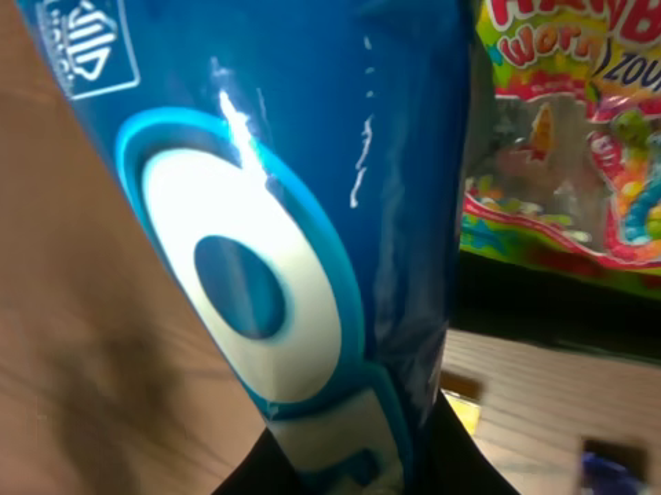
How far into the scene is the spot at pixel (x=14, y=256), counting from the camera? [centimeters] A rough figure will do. 41 cm
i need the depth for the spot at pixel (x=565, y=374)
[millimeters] 242 mm
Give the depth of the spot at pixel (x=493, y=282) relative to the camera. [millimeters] 232 mm
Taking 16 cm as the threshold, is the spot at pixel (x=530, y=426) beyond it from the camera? yes
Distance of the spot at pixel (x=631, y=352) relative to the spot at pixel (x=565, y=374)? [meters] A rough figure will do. 0.07 m
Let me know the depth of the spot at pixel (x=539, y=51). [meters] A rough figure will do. 0.19 m
